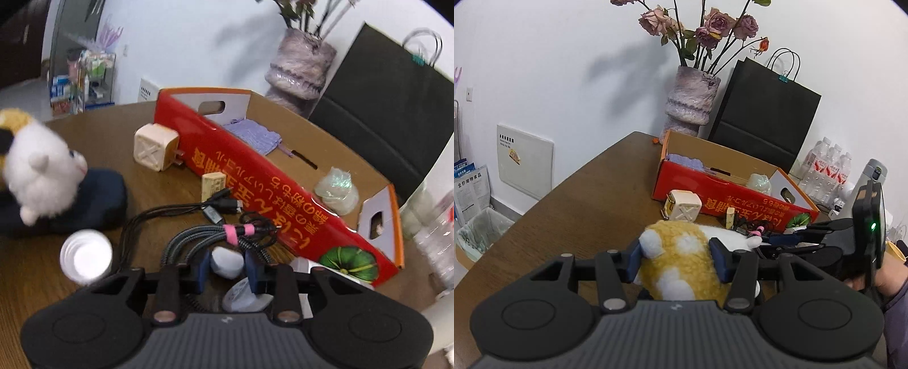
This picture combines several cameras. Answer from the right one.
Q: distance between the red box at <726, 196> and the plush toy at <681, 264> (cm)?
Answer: roughly 22.6 centimetres
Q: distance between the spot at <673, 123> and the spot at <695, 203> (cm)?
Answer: roughly 33.5 centimetres
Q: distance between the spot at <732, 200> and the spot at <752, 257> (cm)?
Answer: roughly 24.2 centimetres
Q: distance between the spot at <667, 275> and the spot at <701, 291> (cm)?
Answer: roughly 2.2 centimetres
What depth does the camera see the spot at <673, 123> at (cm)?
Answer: roughly 56.1 centimetres
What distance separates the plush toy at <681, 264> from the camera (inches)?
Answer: roughly 4.6 inches
